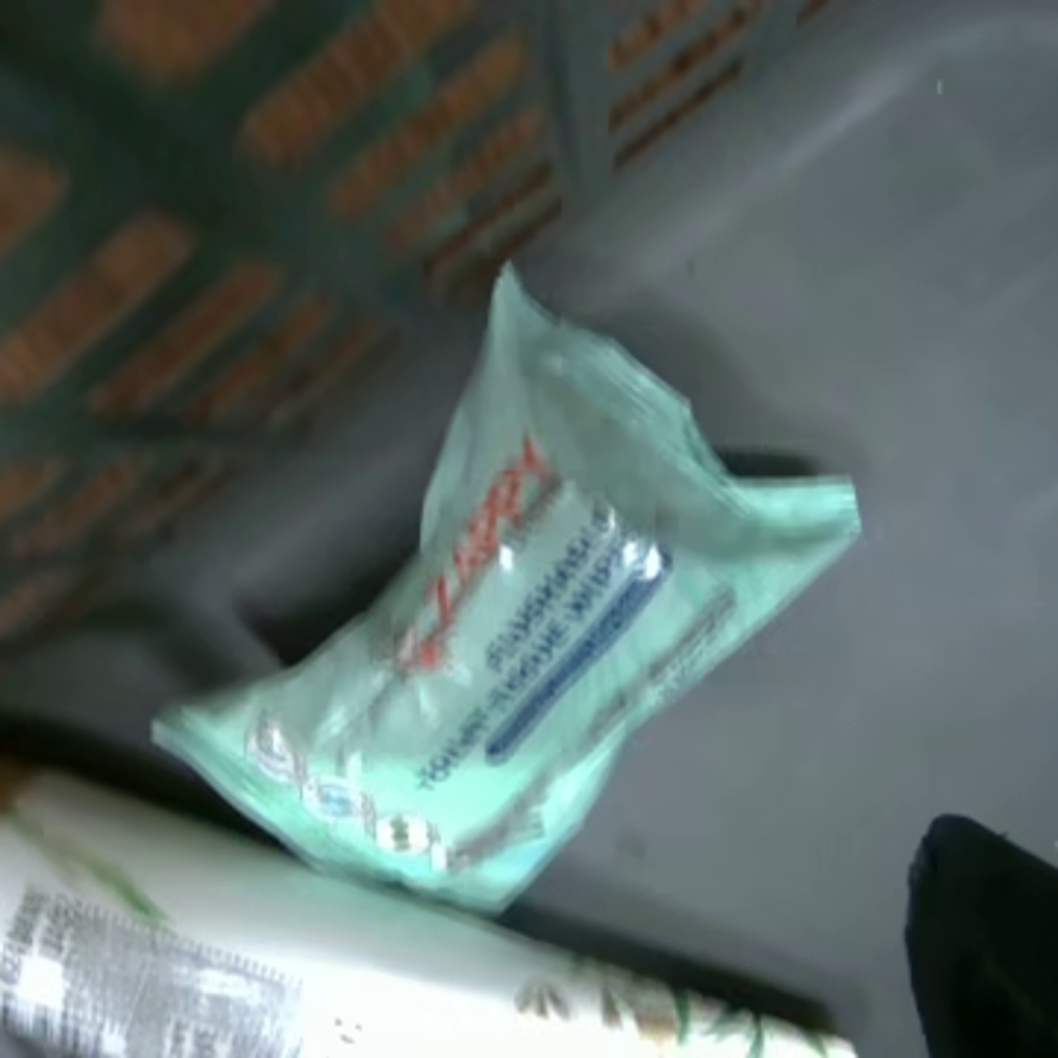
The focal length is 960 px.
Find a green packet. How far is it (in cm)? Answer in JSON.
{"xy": [415, 753], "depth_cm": 17.4}
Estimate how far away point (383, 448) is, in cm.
20.1
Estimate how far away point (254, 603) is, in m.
0.214
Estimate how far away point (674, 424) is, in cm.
18.1
